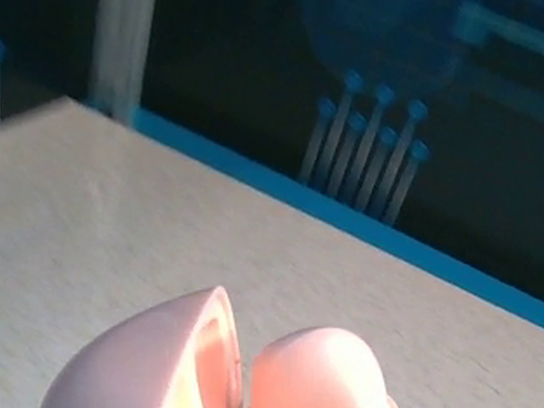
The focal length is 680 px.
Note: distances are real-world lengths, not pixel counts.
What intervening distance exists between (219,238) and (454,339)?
23.8cm

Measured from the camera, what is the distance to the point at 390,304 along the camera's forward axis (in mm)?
621

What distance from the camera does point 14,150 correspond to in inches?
27.04

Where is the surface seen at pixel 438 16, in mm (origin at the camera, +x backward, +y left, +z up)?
(-659, -160, 177)

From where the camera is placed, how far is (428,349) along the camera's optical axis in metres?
0.578

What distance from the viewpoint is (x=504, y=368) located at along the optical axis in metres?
0.581

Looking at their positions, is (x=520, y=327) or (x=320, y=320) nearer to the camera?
(x=320, y=320)

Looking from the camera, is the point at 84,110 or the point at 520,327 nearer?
the point at 520,327

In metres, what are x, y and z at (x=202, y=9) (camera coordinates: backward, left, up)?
(-0.770, 0.074, 0.209)

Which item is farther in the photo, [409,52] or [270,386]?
[409,52]

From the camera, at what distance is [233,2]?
751 mm

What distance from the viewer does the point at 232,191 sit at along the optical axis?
0.723 meters

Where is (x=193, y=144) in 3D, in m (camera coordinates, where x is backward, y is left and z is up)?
(-0.817, 0.091, 0.067)

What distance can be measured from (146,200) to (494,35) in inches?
14.35

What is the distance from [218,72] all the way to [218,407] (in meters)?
0.738

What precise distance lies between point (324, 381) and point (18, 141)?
2.246ft

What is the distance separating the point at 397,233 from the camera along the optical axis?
29.56 inches

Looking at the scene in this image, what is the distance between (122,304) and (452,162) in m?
0.369

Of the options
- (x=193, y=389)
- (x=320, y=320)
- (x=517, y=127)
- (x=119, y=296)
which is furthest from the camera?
(x=517, y=127)

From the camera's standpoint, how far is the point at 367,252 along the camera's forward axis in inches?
27.11

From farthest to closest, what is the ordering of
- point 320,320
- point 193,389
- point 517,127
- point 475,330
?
point 517,127 → point 475,330 → point 320,320 → point 193,389

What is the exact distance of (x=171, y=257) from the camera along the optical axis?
23.63 inches

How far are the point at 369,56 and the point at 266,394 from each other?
2.155ft
